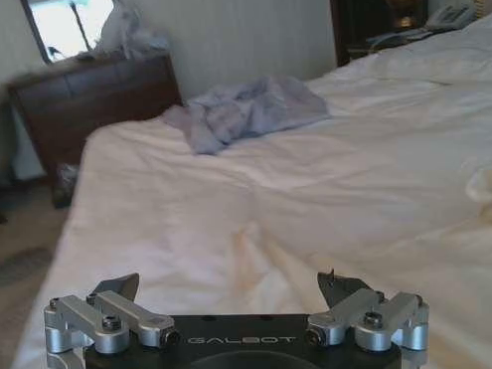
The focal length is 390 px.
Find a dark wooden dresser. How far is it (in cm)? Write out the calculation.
Position in the image: (78, 96)
Edge pixels: (30, 135), (172, 68)
Size in pixels = √((172 − 30)² + (135 − 68)²) = 157 px
Physical size ≈ 113.4 cm
Distance = focal length × physical size ÷ size in pixels = 390 × 113.4 ÷ 157 = 281.7 cm
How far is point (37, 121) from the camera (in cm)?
278.9
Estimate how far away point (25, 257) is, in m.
2.17
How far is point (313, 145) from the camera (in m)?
0.85
